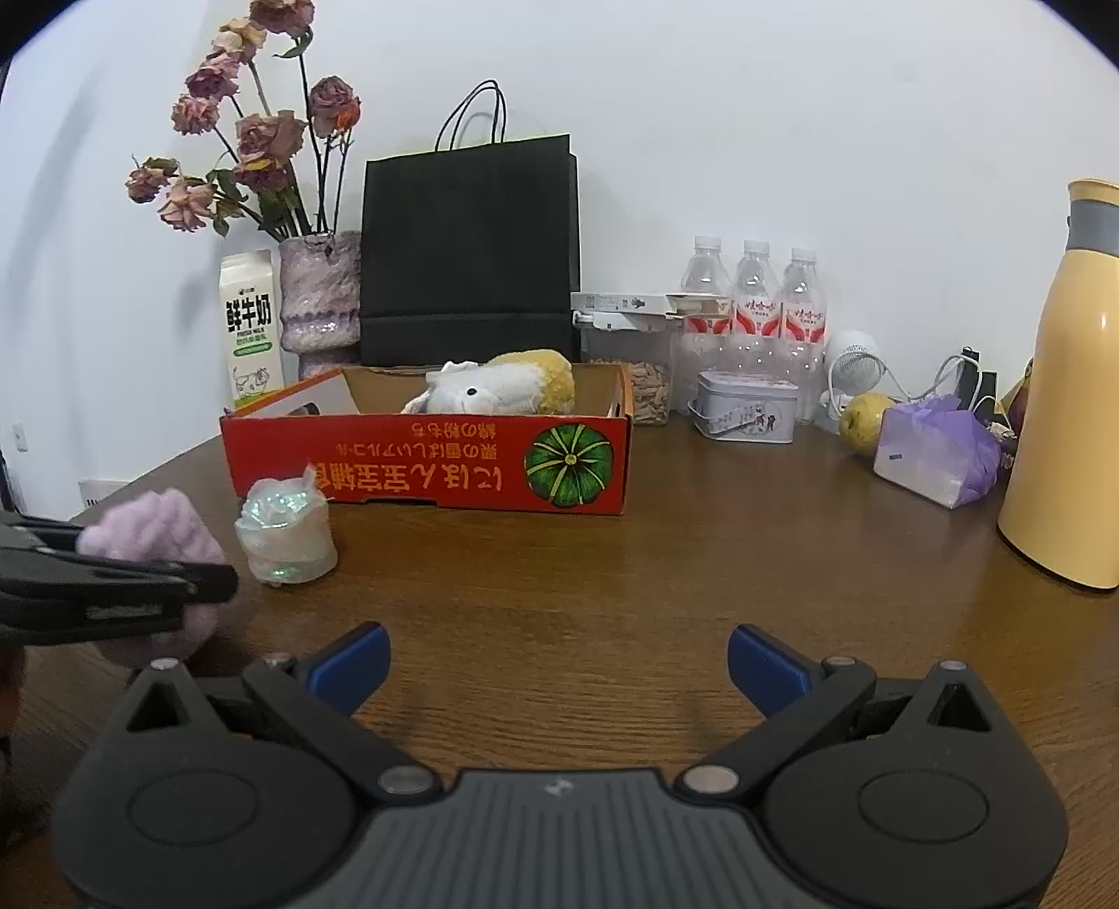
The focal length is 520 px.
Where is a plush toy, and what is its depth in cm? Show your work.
Location: (533, 380)
Edge pixels: (428, 384), (573, 381)
Size in pixels = √((573 - 428)² + (384 - 381)²) = 145 px
Real size ≈ 11.0 cm
Depth = focal length × real size / size in pixels = 520 × 11.0 / 145 = 39.4 cm
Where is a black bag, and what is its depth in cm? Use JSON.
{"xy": [468, 235], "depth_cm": 51.1}
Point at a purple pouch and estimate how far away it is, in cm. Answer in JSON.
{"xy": [934, 449], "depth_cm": 37.9}
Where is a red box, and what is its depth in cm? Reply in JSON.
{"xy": [340, 421], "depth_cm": 34.6}
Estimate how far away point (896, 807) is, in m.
0.043
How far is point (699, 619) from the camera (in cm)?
25.2
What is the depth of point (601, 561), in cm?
30.7
